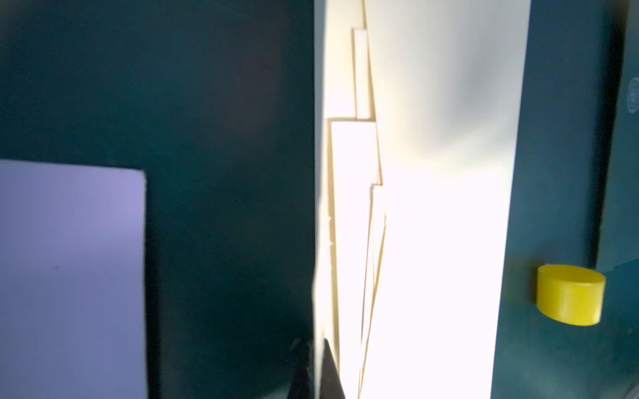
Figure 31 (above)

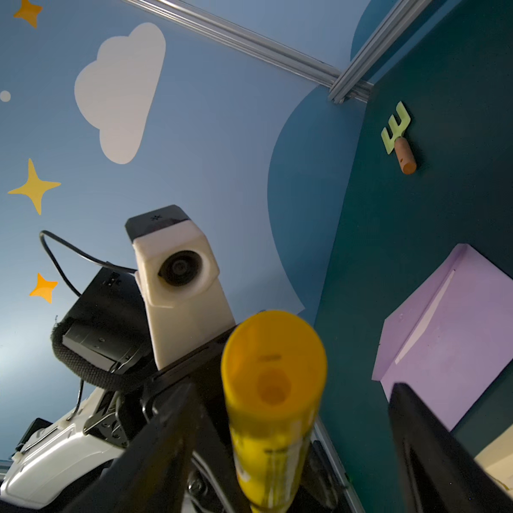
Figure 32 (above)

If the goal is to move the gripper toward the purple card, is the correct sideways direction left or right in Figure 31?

left

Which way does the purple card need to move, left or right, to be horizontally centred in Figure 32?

left

